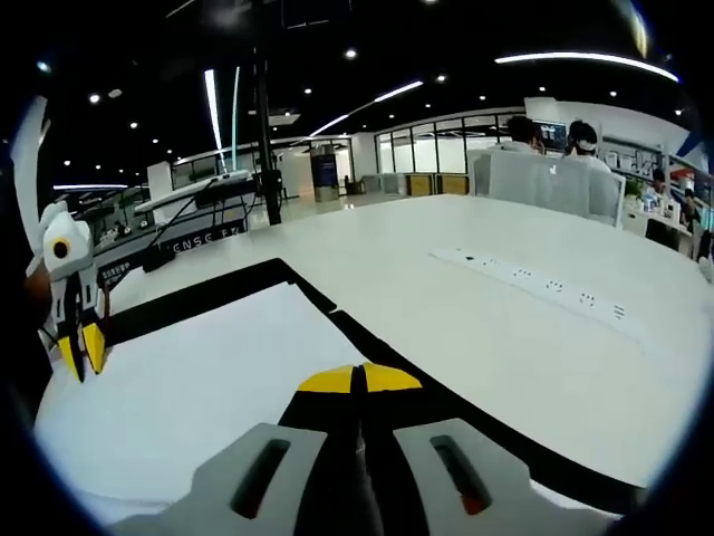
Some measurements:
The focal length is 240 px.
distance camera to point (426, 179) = 205 in
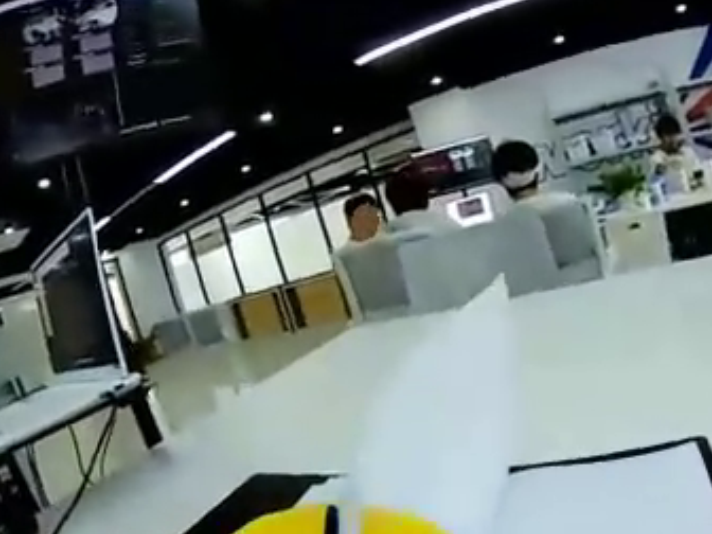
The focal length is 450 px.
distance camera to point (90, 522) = 17 in
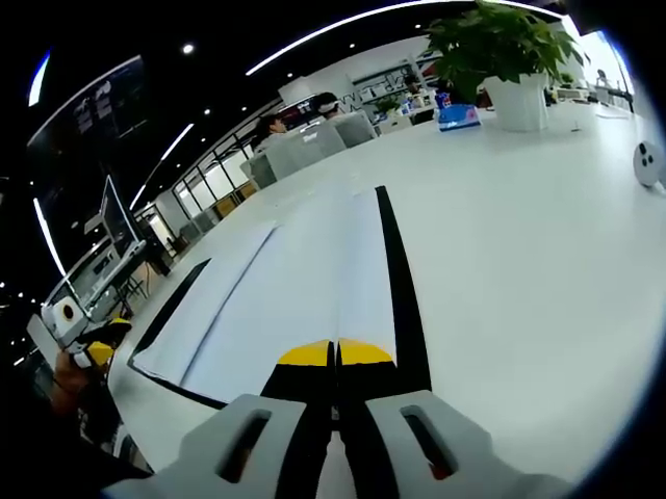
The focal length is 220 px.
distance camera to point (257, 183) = 56 in
